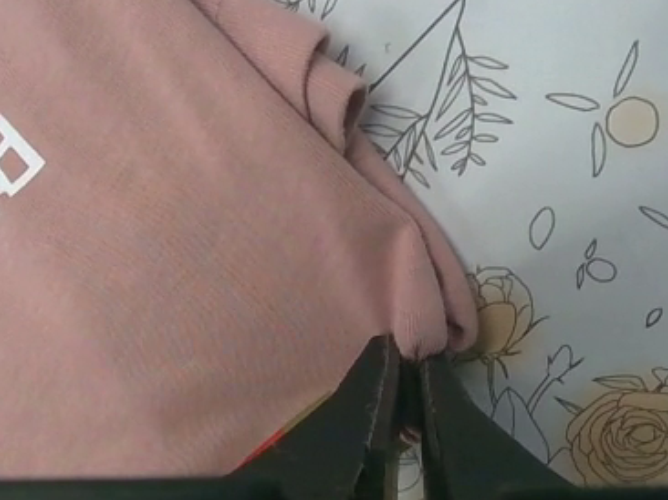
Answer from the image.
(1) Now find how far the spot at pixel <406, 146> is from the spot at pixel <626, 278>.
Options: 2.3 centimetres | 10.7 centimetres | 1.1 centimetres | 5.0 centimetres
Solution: 5.0 centimetres
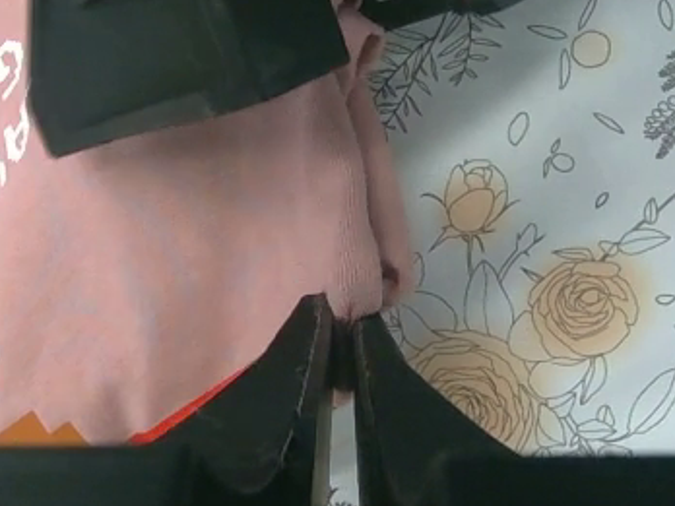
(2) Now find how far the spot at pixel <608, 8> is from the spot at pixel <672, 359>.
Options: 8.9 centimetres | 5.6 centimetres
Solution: 8.9 centimetres
